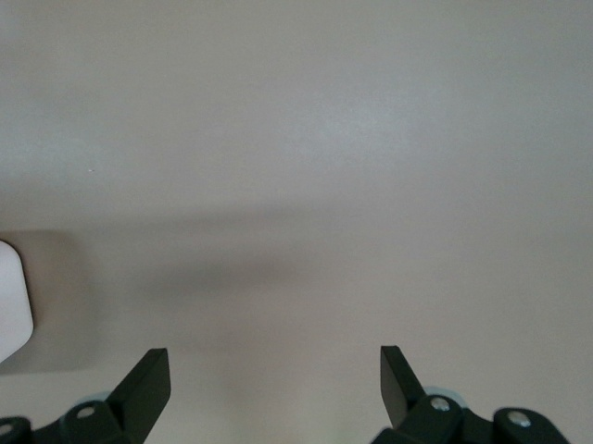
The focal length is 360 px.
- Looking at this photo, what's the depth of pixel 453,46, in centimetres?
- Approx. 53.5 cm
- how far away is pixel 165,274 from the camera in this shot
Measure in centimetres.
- Approx. 60.3 cm
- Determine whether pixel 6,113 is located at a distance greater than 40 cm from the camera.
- Yes
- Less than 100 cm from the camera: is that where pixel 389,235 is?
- Yes
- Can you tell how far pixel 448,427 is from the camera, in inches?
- Approx. 3.7 in
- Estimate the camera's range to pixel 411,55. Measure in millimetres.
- Approx. 538 mm
